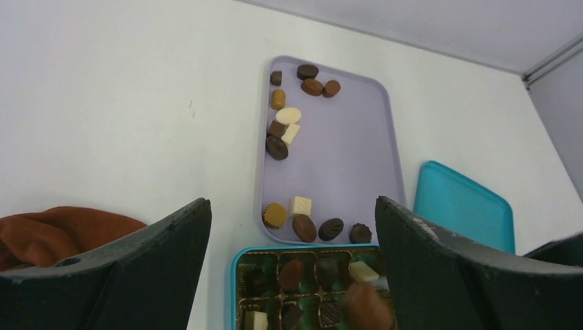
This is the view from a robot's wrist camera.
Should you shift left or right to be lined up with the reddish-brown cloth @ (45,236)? Left.
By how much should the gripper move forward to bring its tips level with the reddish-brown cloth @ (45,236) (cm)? 4.0 cm.
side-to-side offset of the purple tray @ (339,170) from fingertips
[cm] 6.7 cm right.
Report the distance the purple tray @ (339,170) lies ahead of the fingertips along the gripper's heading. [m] 0.192 m.
